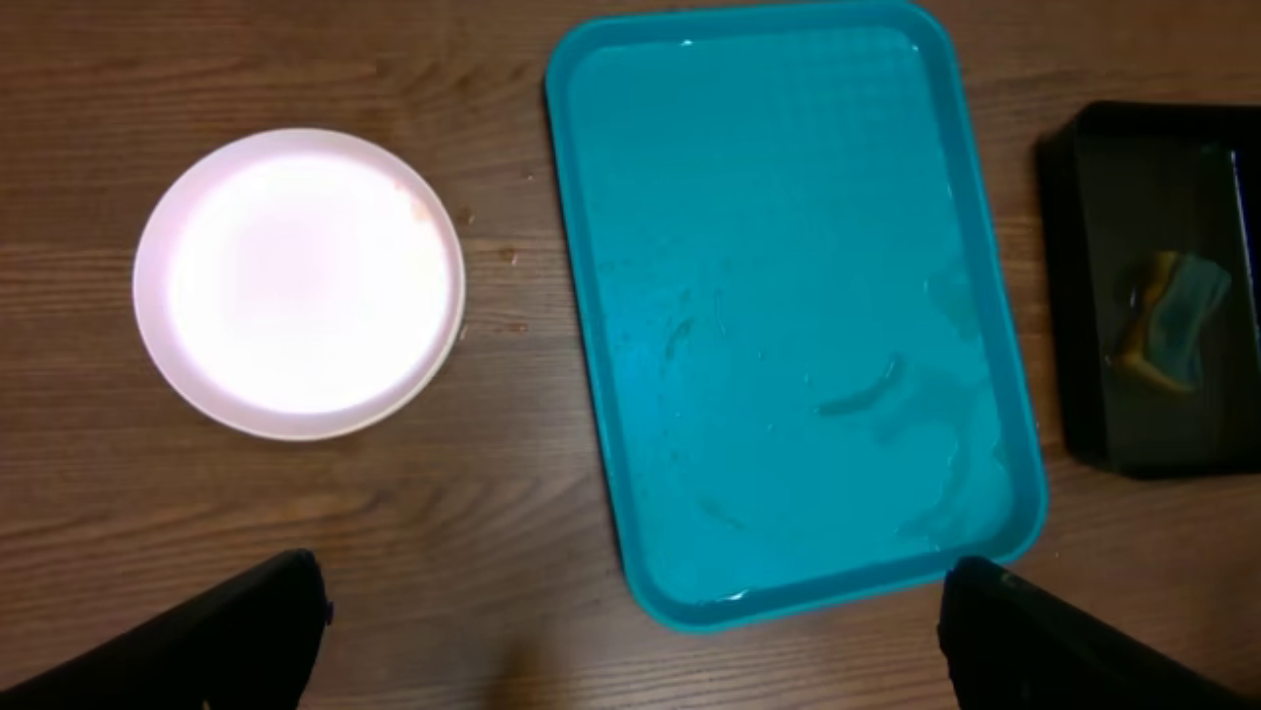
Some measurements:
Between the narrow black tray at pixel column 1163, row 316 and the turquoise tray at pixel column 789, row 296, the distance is 28 centimetres.
